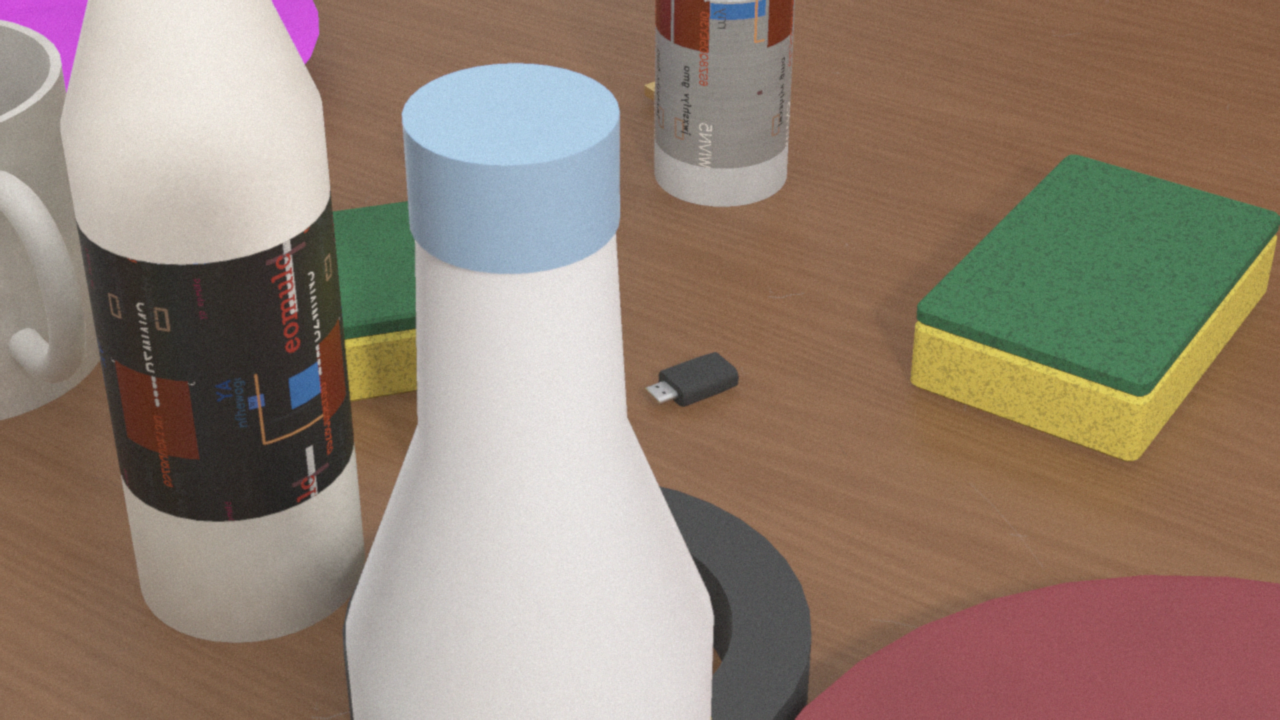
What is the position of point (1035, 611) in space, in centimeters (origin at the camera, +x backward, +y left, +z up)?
(-51.7, -9.8, -6.2)

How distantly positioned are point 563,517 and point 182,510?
23.3cm

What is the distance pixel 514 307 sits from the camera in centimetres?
29.1

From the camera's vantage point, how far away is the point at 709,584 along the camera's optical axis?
0.53m

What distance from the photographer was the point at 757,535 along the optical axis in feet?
1.77

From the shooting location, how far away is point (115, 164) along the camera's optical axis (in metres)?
0.47

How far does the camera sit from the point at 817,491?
0.59 metres

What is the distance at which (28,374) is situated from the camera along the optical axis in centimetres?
61.9

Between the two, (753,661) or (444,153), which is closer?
(444,153)

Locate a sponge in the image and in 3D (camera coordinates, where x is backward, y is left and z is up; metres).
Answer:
(1095, 304), at (-0.619, -0.135, 0.016)

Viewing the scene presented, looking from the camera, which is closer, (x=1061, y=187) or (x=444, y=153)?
(x=444, y=153)

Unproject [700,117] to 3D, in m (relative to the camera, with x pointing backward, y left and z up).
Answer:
(-0.707, -0.020, 0.082)

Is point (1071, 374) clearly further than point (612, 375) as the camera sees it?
Yes

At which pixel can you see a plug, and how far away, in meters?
(694, 380), 0.626 meters

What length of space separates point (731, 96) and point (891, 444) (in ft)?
0.49

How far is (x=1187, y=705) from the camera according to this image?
0.51 metres

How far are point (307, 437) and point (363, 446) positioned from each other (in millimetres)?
95

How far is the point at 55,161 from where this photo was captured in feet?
1.98

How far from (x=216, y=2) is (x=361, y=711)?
18.8 centimetres
